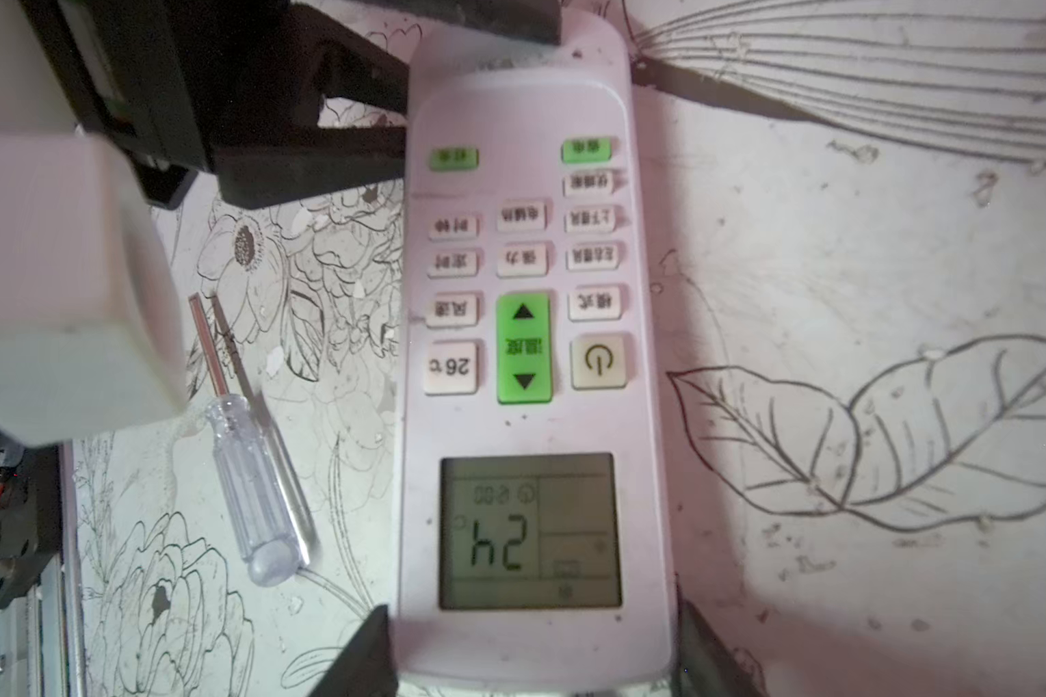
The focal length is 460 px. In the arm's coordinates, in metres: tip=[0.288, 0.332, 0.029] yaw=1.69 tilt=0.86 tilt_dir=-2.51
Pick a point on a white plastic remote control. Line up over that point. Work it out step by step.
White plastic remote control: at (529, 366)
Spot straight below the gripper: (524, 632)
Offset right in the image ≈ 0.006 m
Offset up in the image ≈ 0.050 m
Image right, in the arm's axes = (cos(yaw), sin(yaw)) = (cos(1.69), sin(1.69)) = (-0.119, 0.993)
Image up, in the arm's axes = (-sin(yaw), cos(yaw)) = (-0.993, -0.119)
Move = offset right × image right + offset up × image up = 0.006 × (-0.119, 0.993) + 0.050 × (-0.993, -0.119) = (-0.050, 0.000) m
New position = tip + move = (0.288, 0.332) + (-0.050, 0.000) = (0.238, 0.332) m
Length of the move = √((-0.050)² + 0.000²) = 0.050 m
Lined up already (within 0.02 m)? 0.050 ≥ 0.02, so no
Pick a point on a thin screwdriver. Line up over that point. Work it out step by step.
Thin screwdriver: at (255, 466)
Spot straight below the gripper: (524, 632)
Offset right in the image ≈ -0.125 m
Offset up in the image ≈ 0.036 m
Image right, in the arm's axes = (cos(yaw), sin(yaw)) = (cos(1.69), sin(1.69)) = (-0.119, 0.993)
Image up, in the arm's axes = (-sin(yaw), cos(yaw)) = (-0.993, -0.119)
Move = offset right × image right + offset up × image up = -0.125 × (-0.119, 0.993) + 0.036 × (-0.993, -0.119) = (-0.021, -0.128) m
New position = tip + move = (0.288, 0.332) + (-0.021, -0.128) = (0.267, 0.204) m
Length of the move = √((-0.021)² + (-0.128)²) = 0.130 m
Lined up already (within 0.02 m)? 0.130 ≥ 0.02, so no
